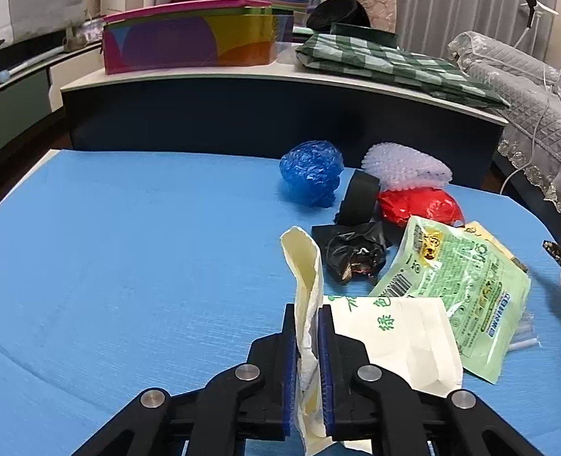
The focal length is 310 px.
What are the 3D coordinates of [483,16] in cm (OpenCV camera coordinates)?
(136.2, -151.7, 139.3)

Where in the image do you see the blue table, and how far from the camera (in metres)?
(111, 261), 0.223 metres

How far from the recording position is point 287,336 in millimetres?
97

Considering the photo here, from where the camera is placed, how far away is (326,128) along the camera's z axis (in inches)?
12.58

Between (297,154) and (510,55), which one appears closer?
(297,154)

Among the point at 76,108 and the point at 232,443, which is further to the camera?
the point at 76,108

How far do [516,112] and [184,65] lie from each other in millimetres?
1150

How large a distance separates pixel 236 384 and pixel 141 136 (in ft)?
1.21

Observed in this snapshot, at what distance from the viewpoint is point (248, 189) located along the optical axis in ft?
1.00

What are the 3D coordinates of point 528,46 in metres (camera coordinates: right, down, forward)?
(1.693, -1.316, 1.321)

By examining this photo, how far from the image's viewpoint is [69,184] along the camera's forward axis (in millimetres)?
310

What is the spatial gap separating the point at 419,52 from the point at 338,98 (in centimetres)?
198.2

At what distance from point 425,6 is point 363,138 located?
2.00m

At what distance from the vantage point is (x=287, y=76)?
291 mm

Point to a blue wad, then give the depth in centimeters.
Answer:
(312, 172), 25.9 centimeters

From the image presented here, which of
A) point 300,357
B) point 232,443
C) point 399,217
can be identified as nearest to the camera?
point 232,443

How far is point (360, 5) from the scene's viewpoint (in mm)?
565

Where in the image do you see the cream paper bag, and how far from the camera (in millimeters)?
(401,341), 157 millimeters

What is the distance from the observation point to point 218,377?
2.97 inches

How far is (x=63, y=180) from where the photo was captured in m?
0.32
